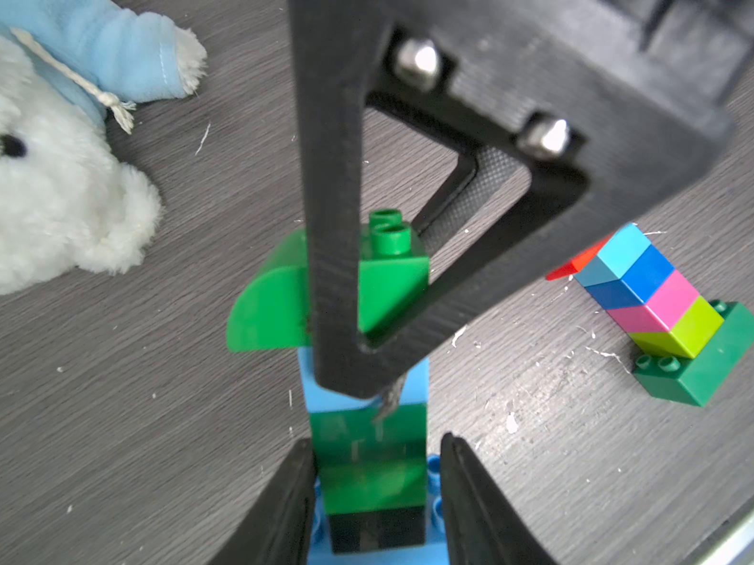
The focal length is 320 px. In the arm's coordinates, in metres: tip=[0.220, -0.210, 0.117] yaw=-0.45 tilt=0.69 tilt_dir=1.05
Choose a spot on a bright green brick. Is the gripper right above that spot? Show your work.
Bright green brick: pixel (368, 486)
Where the gripper would land: (375, 457)
Gap right in the picture: about -0.002 m
Gap up in the picture: about -0.007 m
Picture right, in the arm's axes = (cos(yaw), sin(yaw)) = (cos(-0.45), sin(-0.45)) = (0.900, -0.435)
Picture up, in the arm's axes = (-sin(yaw), cos(yaw)) = (0.435, 0.900)
Move = gap right * picture right + gap up * picture up = -0.002 * (0.900, -0.435) + (-0.007) * (0.435, 0.900) = (-0.005, -0.005) m
Goal = tip + move = (0.220, -0.210) + (-0.005, -0.005) = (0.215, -0.215) m
Distance to move = sqrt((-0.005)^2 + (-0.005)^2) = 0.007 m
Lined up (within 0.02 m)? 0.007 < 0.02, so yes
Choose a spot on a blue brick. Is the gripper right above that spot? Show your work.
Blue brick: pixel (629, 291)
Where the gripper would land: (375, 457)
Gap right in the picture: about 0.153 m
Gap up in the picture: about 0.060 m
Picture right, in the arm's axes = (cos(yaw), sin(yaw)) = (cos(-0.45), sin(-0.45)) = (0.900, -0.435)
Picture up, in the arm's axes = (-sin(yaw), cos(yaw)) = (0.435, 0.900)
Move = gap right * picture right + gap up * picture up = 0.153 * (0.900, -0.435) + 0.060 * (0.435, 0.900) = (0.164, -0.013) m
Goal = tip + move = (0.220, -0.210) + (0.164, -0.013) = (0.384, -0.223) m
Distance to move = sqrt(0.164^2 + (-0.013)^2) = 0.165 m
Lined up (within 0.02 m)? 0.165 >= 0.02, so no
